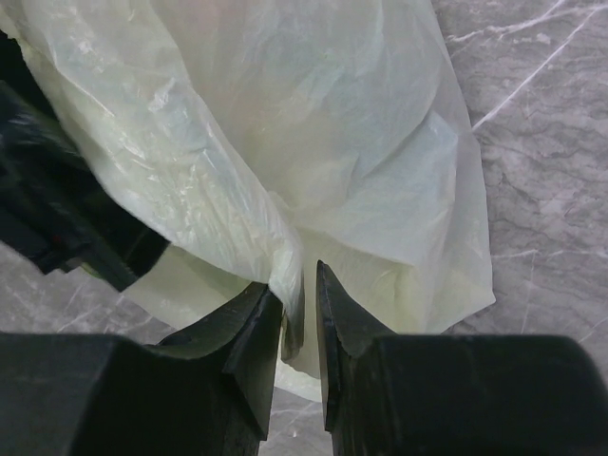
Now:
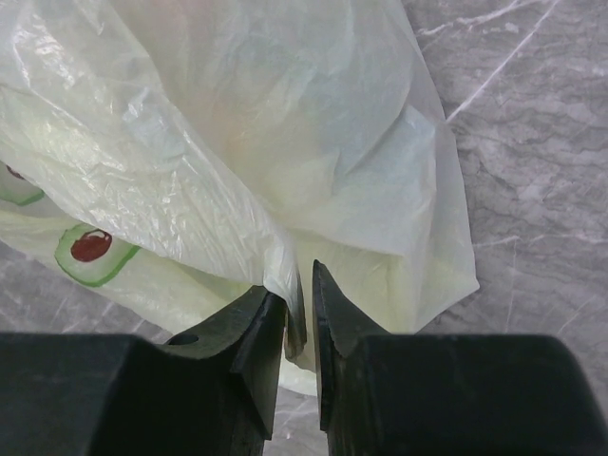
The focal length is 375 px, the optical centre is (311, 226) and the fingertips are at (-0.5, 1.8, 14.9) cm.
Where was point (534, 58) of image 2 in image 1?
[564, 71]
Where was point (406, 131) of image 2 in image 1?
[428, 138]
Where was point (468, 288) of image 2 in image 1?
[484, 301]
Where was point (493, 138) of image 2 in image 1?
[517, 150]
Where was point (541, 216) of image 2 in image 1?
[561, 231]
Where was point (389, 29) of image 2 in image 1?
[419, 33]
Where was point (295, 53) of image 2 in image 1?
[323, 52]
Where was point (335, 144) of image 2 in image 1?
[355, 147]
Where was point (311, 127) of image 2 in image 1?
[334, 130]
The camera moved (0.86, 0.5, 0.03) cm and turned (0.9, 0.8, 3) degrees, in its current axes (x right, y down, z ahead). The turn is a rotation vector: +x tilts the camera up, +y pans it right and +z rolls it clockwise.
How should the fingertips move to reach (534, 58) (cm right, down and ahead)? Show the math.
Match in image 1: (564, 71)
Lens distortion: small
Without the rotation = (564, 71) rotated by (-0.9, -0.8, -3) degrees = (547, 67)
Disparity in x = 547 - 534 = 13 px
Pixels from centre = 547 - 311 = 236 px
Depth = (focal length · move right - pixels from centre · move ahead) / disparity = (375 · 0.86 - 236 · 0.03) / 13 = (322.5 - 7.08) / 13 = 315.42 / 13 = 24.3 cm
Right of the camera ≈ 14.7 cm
Down from the camera ≈ -11.0 cm
From the fingertips = (right, down, depth) - fingertips = (14.7, -11.0, 24.3) - (-0.5, 1.8, 14.9) = (15.2, -12.8, 9.4) cm
Would the fingertips close on that exact spot? no
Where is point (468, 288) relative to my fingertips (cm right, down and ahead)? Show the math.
Match in image 1: (484, 301)
Lens distortion: small
Without the rotation = (484, 301) rotated by (-0.9, -0.8, -3) degrees = (482, 298)
Disparity in x = 482 - 468 = 14 px
Pixels from centre = 482 - 311 = 171 px
Depth = (focal length · move right - pixels from centre · move ahead) / disparity = (375 · 0.86 - 171 · 0.03) / 14 = (322.5 - 5.13) / 14 = 317.37 / 14 = 22.7 cm
Right of the camera = (x - centre x) · depth / focal length = (468 - 311) · 22.7 / 375 = 9.5 cm
Down from the camera = (y - centre y) · depth / focal length = (288 - 226) · 22.7 / 375 = 3.8 cm
From the fingertips = (right, down, depth) - fingertips = (9.5, 3.8, 22.7) - (-0.5, 1.8, 14.9) = (10.0, 2.0, 7.8) cm
Would the fingertips close on that exact spot? no
